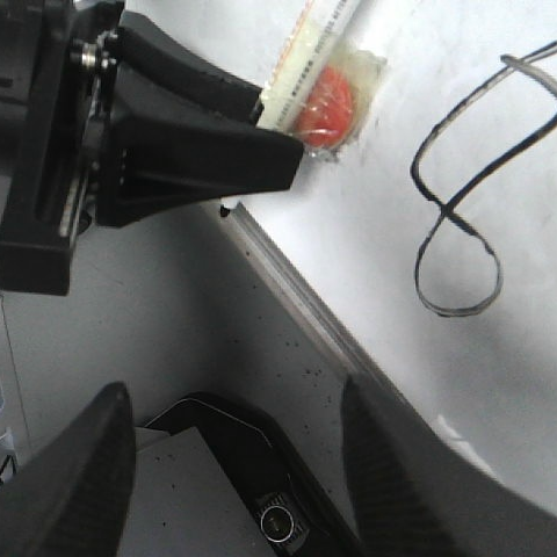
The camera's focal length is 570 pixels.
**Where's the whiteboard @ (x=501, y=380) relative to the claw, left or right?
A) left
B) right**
B

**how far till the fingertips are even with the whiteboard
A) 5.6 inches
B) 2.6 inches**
B

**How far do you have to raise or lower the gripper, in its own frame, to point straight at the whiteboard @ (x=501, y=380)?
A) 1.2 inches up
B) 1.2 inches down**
B

